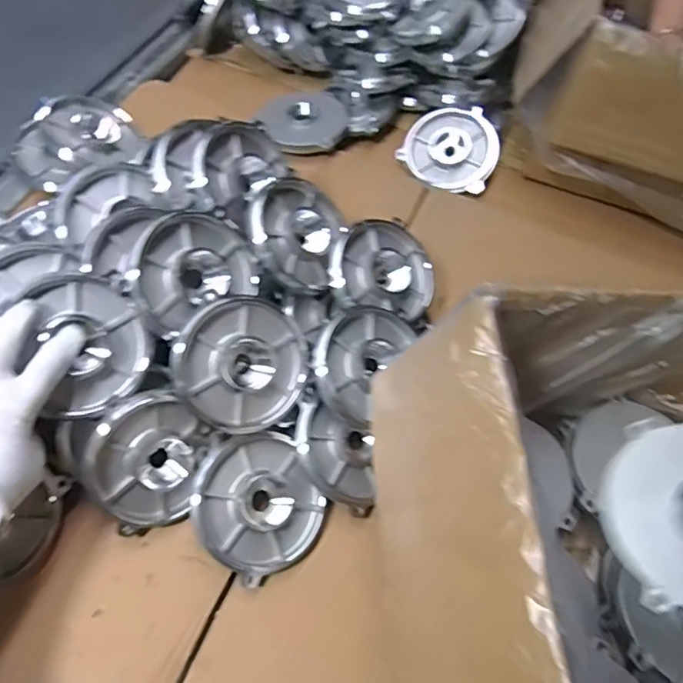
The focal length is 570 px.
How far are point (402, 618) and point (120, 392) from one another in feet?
0.89

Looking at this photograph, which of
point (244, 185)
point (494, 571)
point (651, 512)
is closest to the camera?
point (494, 571)

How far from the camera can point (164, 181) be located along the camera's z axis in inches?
20.64

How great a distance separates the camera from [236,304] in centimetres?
47.6

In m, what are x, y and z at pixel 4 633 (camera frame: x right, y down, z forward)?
(-0.259, 0.224, 0.438)

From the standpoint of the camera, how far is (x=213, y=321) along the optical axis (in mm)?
467

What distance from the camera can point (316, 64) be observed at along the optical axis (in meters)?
0.83

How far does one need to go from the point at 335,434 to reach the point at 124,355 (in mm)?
190

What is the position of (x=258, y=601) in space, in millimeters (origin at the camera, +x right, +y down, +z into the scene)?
(-68, 213, 468)

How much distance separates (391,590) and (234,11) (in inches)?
31.01

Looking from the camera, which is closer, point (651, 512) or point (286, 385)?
point (651, 512)

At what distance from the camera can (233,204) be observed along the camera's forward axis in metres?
0.53

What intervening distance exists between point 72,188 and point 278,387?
0.24 metres

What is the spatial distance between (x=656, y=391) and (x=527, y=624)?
310 mm

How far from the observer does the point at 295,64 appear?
2.734 feet

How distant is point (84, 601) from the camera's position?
455 millimetres

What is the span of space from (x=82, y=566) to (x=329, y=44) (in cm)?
72.8

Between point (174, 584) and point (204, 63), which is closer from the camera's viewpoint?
point (174, 584)

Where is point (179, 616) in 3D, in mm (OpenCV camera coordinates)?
(-130, 220, 458)

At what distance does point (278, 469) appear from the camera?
1.620 feet

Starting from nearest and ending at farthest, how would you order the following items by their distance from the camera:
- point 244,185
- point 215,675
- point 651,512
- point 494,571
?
1. point 494,571
2. point 651,512
3. point 215,675
4. point 244,185

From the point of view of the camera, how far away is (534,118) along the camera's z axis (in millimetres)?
687

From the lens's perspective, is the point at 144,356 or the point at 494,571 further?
the point at 144,356
